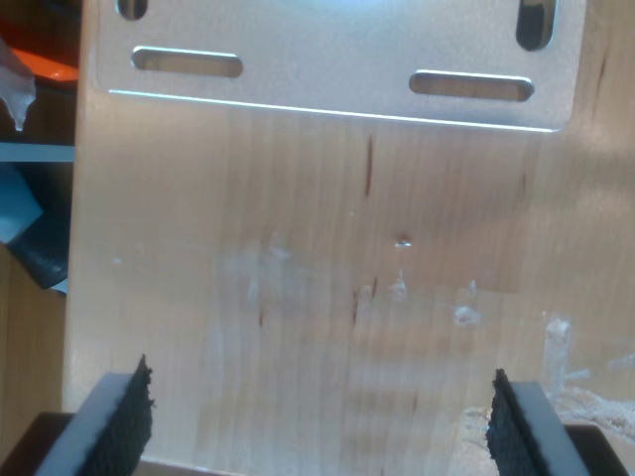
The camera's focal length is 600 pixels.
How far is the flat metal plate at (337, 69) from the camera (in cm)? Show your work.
Real size ≈ 12.5 cm
Edges: (95, 66), (577, 66)
Size in pixels = 577 - 95 = 482 px
Depth = focal length · real size / size in pixels = 600 · 12.5 / 482 = 15.6 cm
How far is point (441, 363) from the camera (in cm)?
16.7
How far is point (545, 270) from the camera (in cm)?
16.0
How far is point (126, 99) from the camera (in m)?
0.167
